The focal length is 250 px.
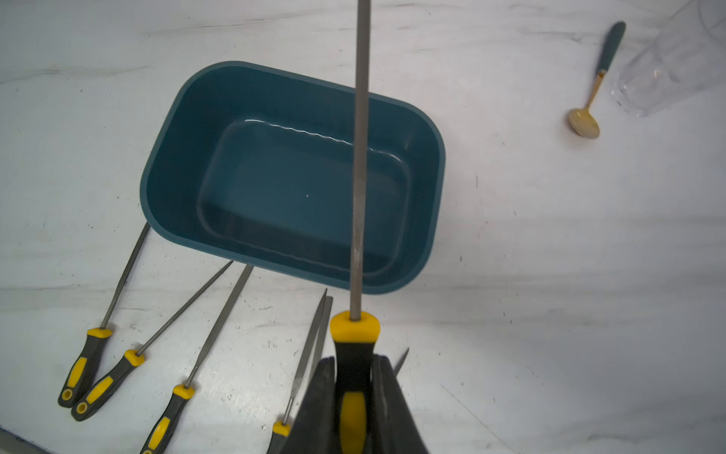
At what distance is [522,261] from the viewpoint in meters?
0.271

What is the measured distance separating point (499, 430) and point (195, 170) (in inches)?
14.63

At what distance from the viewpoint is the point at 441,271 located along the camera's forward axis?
0.265 m

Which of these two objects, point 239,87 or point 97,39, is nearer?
point 239,87

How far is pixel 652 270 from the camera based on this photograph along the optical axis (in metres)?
0.275

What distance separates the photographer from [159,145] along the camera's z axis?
0.695 feet

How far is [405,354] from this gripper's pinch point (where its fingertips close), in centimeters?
16.9

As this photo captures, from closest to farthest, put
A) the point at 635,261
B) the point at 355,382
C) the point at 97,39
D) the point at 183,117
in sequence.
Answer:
1. the point at 355,382
2. the point at 183,117
3. the point at 635,261
4. the point at 97,39

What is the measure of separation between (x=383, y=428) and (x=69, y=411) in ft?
1.068

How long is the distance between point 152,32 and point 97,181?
0.626 feet

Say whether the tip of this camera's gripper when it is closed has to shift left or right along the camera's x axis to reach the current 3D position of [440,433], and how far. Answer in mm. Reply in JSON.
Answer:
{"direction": "right", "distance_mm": 78}

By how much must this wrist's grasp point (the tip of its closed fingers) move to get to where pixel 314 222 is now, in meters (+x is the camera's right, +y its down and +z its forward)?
(-0.044, -0.056, 0.174)

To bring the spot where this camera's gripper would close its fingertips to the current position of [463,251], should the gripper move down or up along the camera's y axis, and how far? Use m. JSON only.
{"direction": "up", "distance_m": 0.027}

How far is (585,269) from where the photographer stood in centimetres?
27.2

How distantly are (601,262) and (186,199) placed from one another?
0.437 metres

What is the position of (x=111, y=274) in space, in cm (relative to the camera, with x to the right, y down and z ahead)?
(-24.1, 4.4, 25.2)

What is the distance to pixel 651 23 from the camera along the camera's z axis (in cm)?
36.1

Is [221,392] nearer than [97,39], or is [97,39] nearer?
[221,392]

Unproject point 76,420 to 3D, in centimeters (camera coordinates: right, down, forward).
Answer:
(-24.6, 15.9, 22.3)

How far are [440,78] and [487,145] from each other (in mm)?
101

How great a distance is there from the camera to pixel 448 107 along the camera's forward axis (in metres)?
0.312

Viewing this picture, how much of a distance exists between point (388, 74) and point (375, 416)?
341mm

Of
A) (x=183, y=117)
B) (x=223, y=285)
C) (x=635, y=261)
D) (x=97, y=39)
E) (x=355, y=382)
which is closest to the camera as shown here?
(x=355, y=382)

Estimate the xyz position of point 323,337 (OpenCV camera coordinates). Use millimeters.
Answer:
(-30, 99, 245)

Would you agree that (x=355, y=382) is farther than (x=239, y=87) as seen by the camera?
No

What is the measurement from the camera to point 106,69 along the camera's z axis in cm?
30.5

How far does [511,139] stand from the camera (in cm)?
30.5
